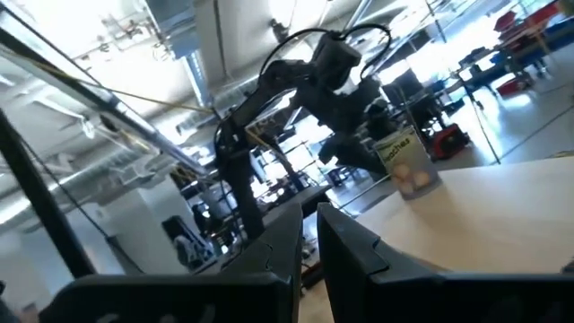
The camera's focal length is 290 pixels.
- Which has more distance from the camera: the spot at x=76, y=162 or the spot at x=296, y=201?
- the spot at x=76, y=162
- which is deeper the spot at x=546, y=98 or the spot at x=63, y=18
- the spot at x=546, y=98
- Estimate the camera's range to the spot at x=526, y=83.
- 13.8 feet
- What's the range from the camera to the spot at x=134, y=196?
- 15.1 feet
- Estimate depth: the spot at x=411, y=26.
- 14.2 feet
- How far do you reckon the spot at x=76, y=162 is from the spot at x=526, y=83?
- 21.1 feet
